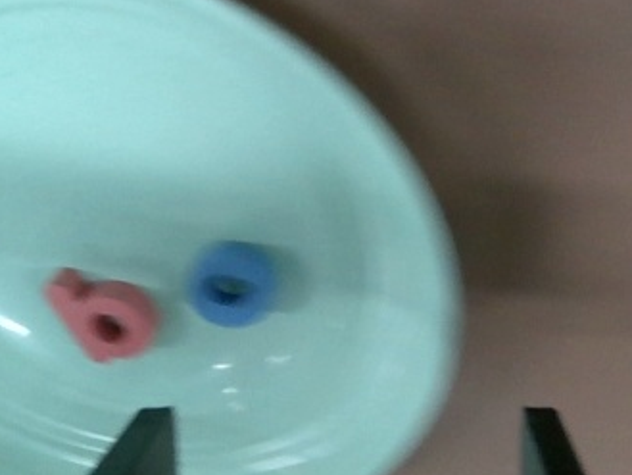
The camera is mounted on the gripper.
the 3d offset from hand to the green plate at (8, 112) in hand frame
My fingers reach the green plate once I move 9.3 cm to the left, 7.0 cm up and 3.9 cm forward.
